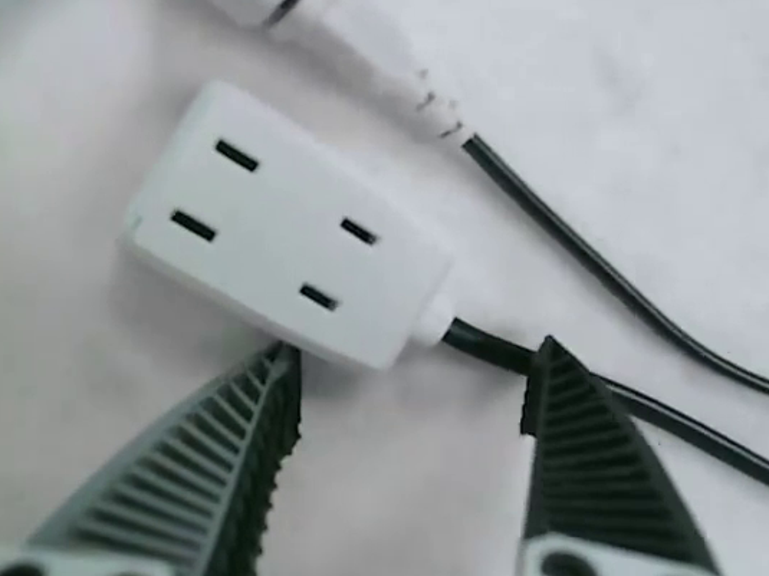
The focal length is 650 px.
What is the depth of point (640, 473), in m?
0.090
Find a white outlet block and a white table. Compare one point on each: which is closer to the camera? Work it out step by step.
White outlet block: at (286, 246), depth ≈ 9.7 cm
White table: at (653, 23), depth ≈ 12.2 cm
Depths: 9.7 < 12.2
Answer: white outlet block
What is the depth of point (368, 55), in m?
0.108
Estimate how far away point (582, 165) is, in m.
0.122
